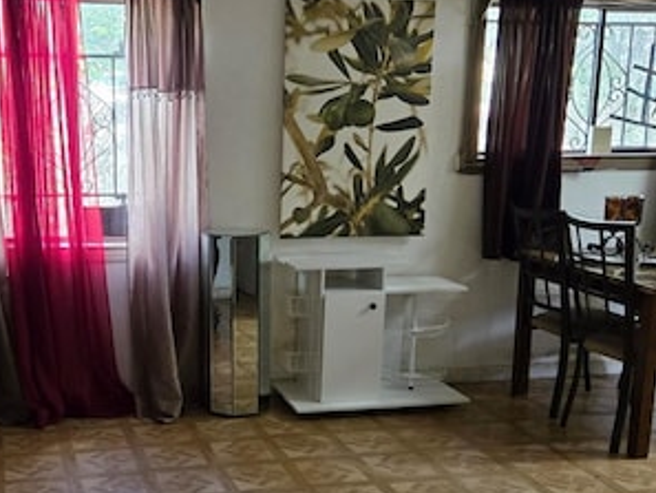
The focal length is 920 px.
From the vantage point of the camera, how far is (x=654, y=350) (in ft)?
12.9

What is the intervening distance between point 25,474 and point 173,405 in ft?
2.97

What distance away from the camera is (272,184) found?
456 cm

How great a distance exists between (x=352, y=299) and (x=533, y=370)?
140cm

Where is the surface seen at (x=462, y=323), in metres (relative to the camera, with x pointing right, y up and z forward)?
(0.70, -0.42, 5.04)

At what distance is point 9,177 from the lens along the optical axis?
13.1ft

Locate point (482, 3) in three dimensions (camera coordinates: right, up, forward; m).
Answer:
(0.73, 1.17, 4.79)

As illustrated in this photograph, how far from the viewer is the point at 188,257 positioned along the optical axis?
4296mm

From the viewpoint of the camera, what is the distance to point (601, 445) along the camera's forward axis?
415 cm

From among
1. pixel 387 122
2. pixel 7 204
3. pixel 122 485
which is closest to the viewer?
pixel 122 485

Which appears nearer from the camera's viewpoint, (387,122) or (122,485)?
(122,485)

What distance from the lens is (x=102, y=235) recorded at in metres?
4.23

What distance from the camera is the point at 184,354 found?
14.3ft

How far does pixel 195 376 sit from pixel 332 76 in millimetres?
1589

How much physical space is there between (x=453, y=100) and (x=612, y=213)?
106 centimetres

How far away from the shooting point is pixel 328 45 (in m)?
4.56

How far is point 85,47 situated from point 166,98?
17.9 inches

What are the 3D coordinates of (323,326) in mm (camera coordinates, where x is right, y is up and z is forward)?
(-25, -371, 4325)

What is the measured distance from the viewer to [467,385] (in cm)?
499

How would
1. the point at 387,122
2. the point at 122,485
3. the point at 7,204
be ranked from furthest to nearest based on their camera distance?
the point at 387,122
the point at 7,204
the point at 122,485

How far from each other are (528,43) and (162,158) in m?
1.91

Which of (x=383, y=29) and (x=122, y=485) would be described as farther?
(x=383, y=29)
